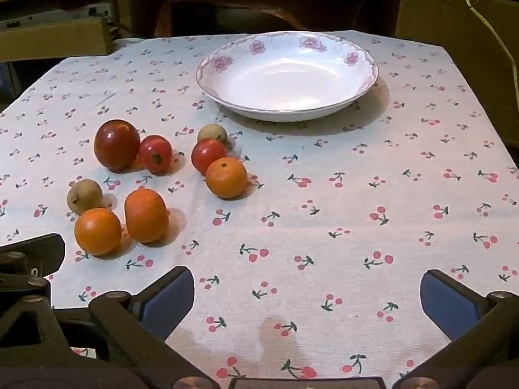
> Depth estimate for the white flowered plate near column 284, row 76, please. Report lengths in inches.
16.0in
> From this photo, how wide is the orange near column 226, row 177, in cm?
3.1cm
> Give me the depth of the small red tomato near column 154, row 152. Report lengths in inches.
11.1in
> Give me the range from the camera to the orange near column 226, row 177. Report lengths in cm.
26.8cm
